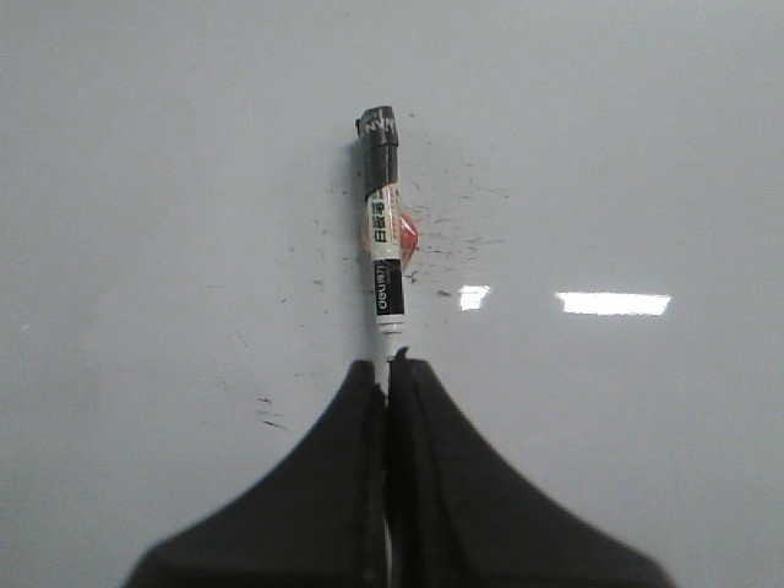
The breadth of the marker at (376,129) is about 1.7cm.
A ruler laid along the marker at (376,129) would read about 12.6cm.
